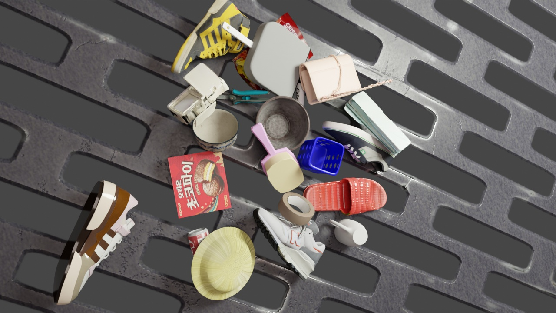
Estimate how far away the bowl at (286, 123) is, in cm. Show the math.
Opposite edges: (279, 95), (279, 148)
Physical span across the view ~ 14.0 cm
Span in pixels = 148 - 95 = 53 px
Focal length ~ 400 px
Distance from the camera = focal length * physical span / span in pixels = 400 * 14.0 / 53 = 105.7 cm
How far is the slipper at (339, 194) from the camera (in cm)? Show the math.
Opposite edges: (309, 201), (385, 191)
Physical span across the view ~ 21.3 cm
Span in pixels = sqrt((385 - 309)**2 + (201 - 191)**2) = 77 px
Distance from the camera = focal length * physical span / span in pixels = 400 * 21.3 / 77 = 110.6 cm
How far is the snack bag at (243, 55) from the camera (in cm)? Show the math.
Opposite edges: (239, 75), (301, 32)
Physical span across the view ~ 20.1 cm
Span in pixels = sqrt((301 - 239)**2 + (75 - 32)**2) = 75 px
Distance from the camera = focal length * physical span / span in pixels = 400 * 20.1 / 75 = 107.2 cm
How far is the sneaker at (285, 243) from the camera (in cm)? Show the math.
Opposite edges: (257, 207), (313, 271)
Physical span across the view ~ 22.5 cm
Span in pixels = sqrt((313 - 257)**2 + (271 - 207)**2) = 85 px
Distance from the camera = focal length * physical span / span in pixels = 400 * 22.5 / 85 = 105.9 cm
